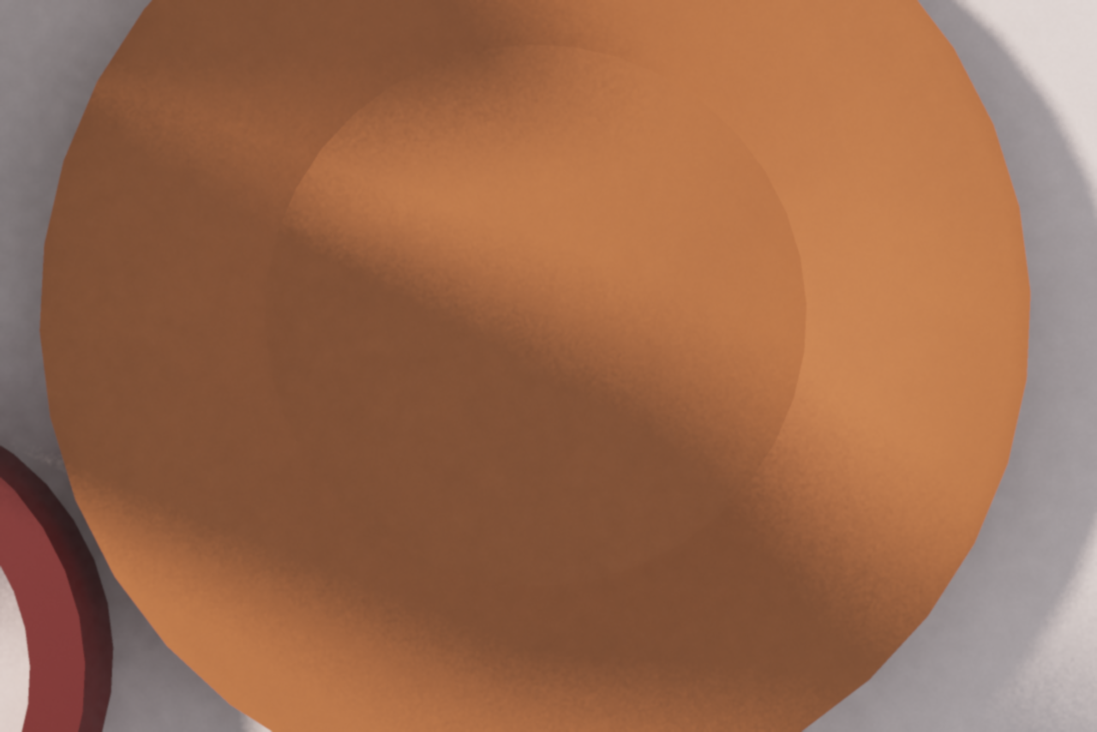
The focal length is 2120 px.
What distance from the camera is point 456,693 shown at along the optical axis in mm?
379

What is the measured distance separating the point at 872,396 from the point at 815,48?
2.50 inches

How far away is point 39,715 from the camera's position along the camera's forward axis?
36.7 centimetres

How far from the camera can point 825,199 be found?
0.385 m

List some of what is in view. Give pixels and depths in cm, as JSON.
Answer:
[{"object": "plate", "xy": [535, 352], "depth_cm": 38.8}]

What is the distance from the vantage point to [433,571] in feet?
1.269

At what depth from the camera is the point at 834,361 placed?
385 millimetres

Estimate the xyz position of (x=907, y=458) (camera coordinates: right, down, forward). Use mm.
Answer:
(64, 16, 379)

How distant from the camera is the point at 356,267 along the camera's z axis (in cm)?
38.8

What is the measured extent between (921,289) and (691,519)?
0.193 ft

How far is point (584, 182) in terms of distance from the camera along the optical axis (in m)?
0.388

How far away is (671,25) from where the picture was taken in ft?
1.263

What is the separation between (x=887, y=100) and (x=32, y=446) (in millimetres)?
169

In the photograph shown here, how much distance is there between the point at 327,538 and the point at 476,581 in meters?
0.028

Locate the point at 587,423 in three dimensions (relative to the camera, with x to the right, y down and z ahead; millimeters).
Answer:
(7, 10, 388)
